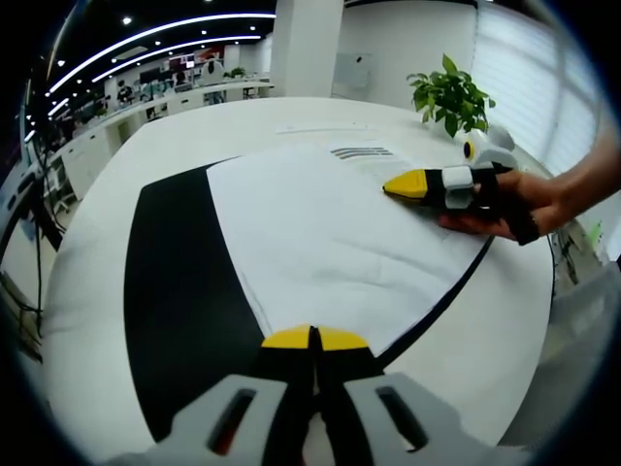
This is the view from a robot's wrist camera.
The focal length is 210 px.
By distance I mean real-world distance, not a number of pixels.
measured distance the spot at 188,95 to the spot at 242,222: 218.7 cm.
measured distance the spot at 449,308 to the spot at 426,287: 3.3 cm.
measured distance the spot at 289,112 to the spot at 160,120: 56.5 cm.
camera depth of the spot at 289,112: 56.8 cm.
